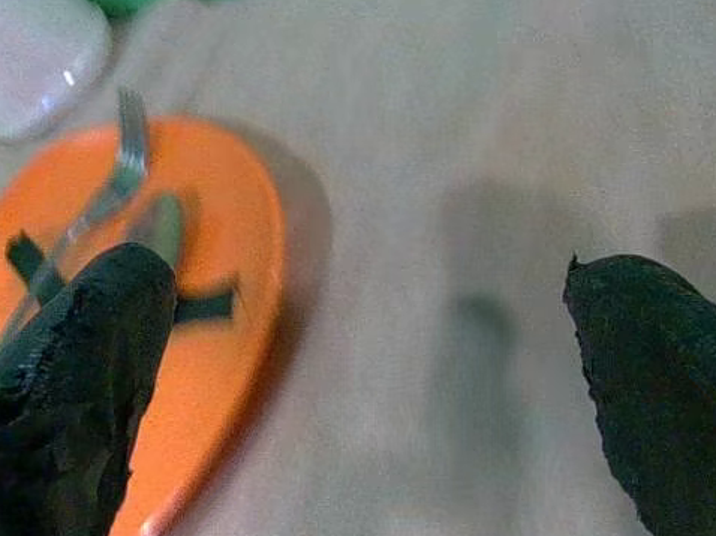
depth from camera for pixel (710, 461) 7.0cm
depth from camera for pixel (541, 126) 19.0cm
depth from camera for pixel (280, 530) 17.3cm
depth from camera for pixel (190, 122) 28.4cm
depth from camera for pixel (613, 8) 19.5cm
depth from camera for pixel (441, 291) 18.2cm
